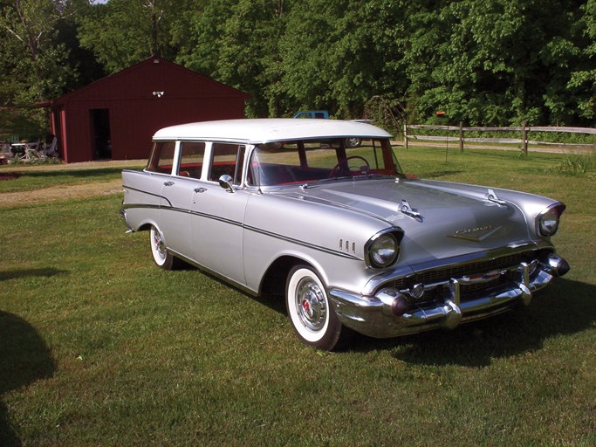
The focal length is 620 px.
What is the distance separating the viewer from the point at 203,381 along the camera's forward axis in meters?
3.88

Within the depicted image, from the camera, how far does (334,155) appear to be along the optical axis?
533cm

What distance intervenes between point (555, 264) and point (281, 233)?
2041 mm

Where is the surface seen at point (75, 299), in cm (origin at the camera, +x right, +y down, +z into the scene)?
(-204, 70, 565)

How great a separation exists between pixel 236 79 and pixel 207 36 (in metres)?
4.30

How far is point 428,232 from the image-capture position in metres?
3.98

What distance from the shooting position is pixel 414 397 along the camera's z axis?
11.8 ft

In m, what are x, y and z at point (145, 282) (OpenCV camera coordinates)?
(-1.53, 0.59, 6.19)

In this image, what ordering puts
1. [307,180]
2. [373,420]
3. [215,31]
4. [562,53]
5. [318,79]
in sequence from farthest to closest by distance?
[215,31], [318,79], [562,53], [307,180], [373,420]

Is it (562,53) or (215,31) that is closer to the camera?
(562,53)

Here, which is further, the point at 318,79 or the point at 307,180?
the point at 318,79

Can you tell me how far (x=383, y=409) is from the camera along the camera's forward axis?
3463 millimetres

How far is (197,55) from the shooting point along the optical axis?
49.2 m

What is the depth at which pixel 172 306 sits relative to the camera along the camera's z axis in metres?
5.43

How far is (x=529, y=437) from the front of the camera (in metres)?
3.13

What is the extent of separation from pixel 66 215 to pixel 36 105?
53.6 ft

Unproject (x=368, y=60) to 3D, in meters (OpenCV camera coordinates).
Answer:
(4.35, -10.02, 37.94)

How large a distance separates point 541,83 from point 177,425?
3077cm

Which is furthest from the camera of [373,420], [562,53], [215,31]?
[215,31]

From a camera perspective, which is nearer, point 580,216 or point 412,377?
point 412,377

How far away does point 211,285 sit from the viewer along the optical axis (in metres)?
6.07

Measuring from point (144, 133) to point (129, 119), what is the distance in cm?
87

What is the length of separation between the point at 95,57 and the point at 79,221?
4481 centimetres
